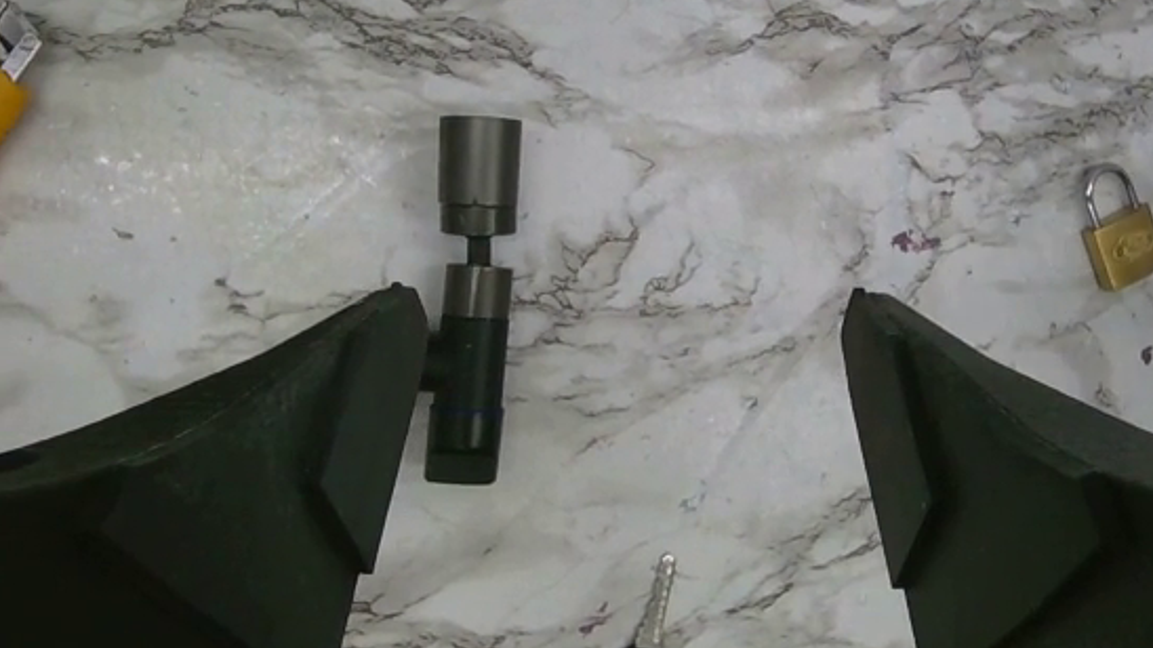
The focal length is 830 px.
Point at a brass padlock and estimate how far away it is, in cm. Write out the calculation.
Pixel: (1122, 243)
Endpoints: (1096, 168), (1136, 281)
Apparent size = √((1136 - 1096)² + (281 - 168)²) = 120 px
Actual size ≈ 5.7 cm
Depth = focal length × actual size / apparent size = 830 × 5.7 / 120 = 39.4 cm
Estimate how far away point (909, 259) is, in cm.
36.3
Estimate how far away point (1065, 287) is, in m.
0.390
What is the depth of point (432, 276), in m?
0.300
